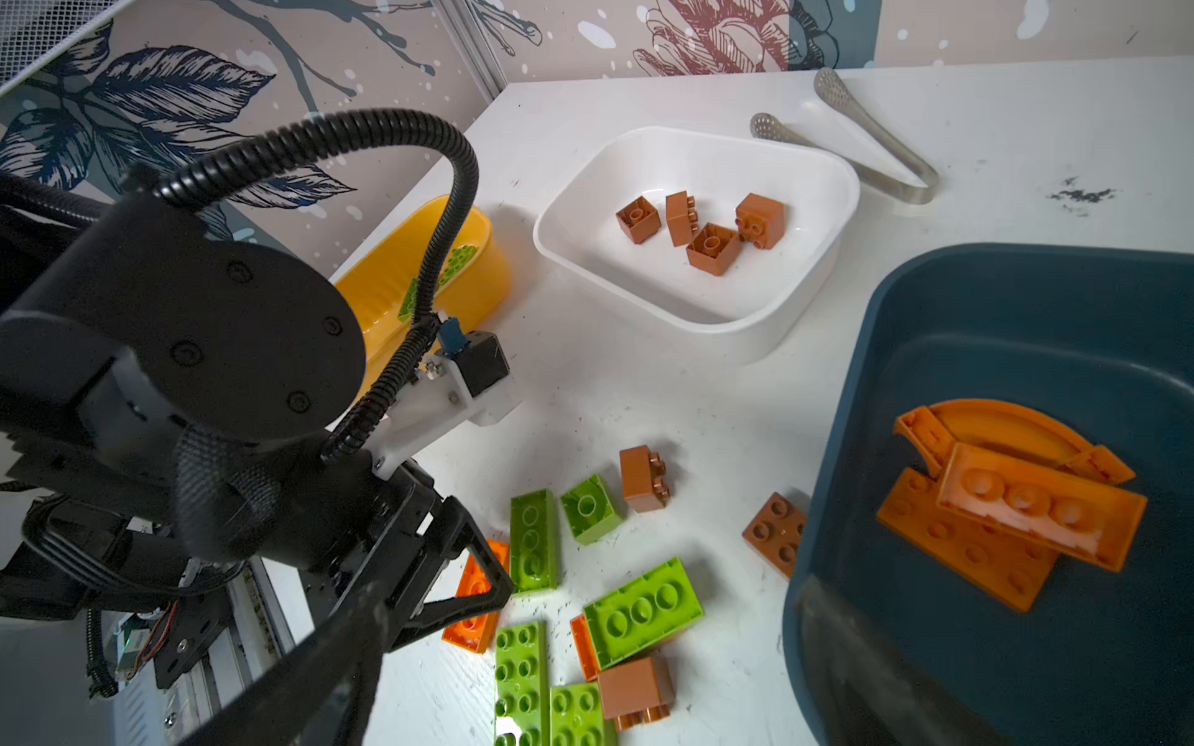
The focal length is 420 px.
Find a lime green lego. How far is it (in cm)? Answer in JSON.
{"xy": [653, 607], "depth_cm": 23.6}
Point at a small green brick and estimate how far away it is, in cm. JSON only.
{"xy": [594, 519], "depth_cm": 27.9}
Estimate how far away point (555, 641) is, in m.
0.267
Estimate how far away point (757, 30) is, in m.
0.473
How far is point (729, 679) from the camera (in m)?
0.224
